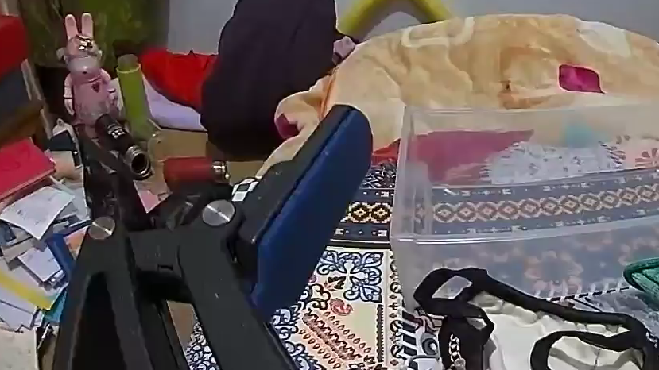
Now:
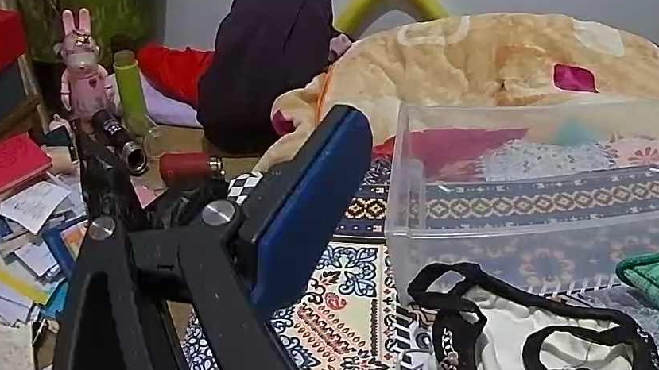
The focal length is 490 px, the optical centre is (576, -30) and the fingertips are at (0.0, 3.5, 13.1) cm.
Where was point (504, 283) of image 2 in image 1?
[511, 288]
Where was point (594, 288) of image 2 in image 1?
[602, 292]
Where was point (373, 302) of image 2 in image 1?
[379, 307]
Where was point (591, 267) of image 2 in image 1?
[599, 270]
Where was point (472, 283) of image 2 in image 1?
[479, 289]
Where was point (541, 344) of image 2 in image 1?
[549, 350]
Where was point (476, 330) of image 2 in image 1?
[483, 336]
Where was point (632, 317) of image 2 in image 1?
[641, 321]
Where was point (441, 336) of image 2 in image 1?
[448, 342]
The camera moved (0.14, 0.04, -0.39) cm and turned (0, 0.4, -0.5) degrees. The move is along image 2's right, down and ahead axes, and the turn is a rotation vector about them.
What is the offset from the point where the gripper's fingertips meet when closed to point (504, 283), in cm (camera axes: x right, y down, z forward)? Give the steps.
In image 1: (511, 288)
Lens distortion: too large to triangulate
Depth by eye ≈ 24.7 cm
Right of the camera ≈ -4.3 cm
Down from the camera ≈ 18.8 cm
Offset = (right, down, depth) - fingertips = (-4.3, 18.8, 24.7) - (0.0, 3.5, 13.1) = (-4.3, 15.3, 11.6) cm
Between the fingers? no
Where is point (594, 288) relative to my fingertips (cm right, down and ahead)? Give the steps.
In image 1: (602, 292)
Lens distortion: too large to triangulate
Depth by eye ≈ 29.4 cm
Right of the camera ≈ 1.3 cm
Down from the camera ≈ 22.6 cm
Offset = (right, down, depth) - fingertips = (1.3, 22.6, 29.4) - (0.0, 3.5, 13.1) = (1.3, 19.1, 16.3) cm
Between the fingers? no
